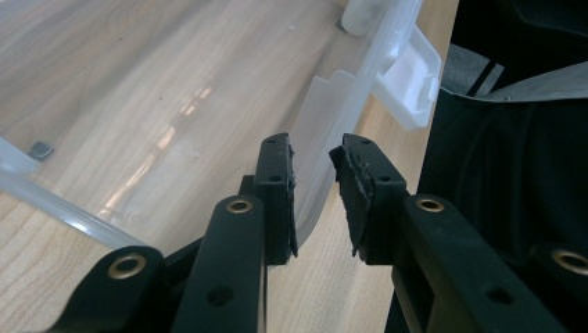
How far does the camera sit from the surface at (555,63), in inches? about 15 in
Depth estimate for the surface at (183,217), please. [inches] about 7 in
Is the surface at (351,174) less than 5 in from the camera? yes
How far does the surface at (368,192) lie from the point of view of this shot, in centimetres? about 8 cm
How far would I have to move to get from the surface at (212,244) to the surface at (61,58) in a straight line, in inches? about 9 in
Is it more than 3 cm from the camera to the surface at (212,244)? yes
